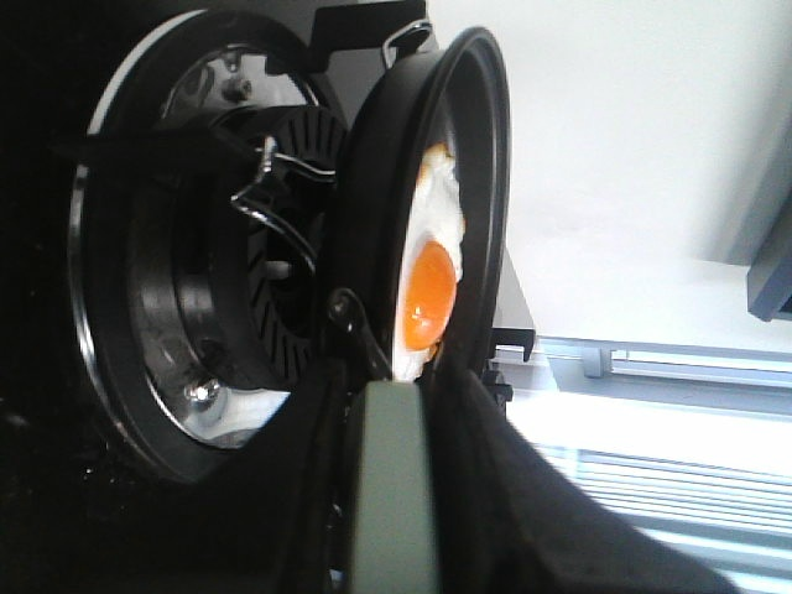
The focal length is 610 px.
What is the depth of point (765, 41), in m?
0.442
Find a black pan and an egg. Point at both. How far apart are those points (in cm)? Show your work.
Black pan: pixel (361, 253), depth: about 15.8 cm
Egg: pixel (430, 272), depth: about 23.4 cm
Offset across the image: about 2.3 cm
Depth offset = 23.4 - 15.8 = 7.6 cm
Distance = sqrt(offset across the image^2 + depth offset^2) = sqrt(2.3^2 + 7.6^2) = 7.9 cm
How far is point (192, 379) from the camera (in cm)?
20.9
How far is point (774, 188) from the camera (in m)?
0.606
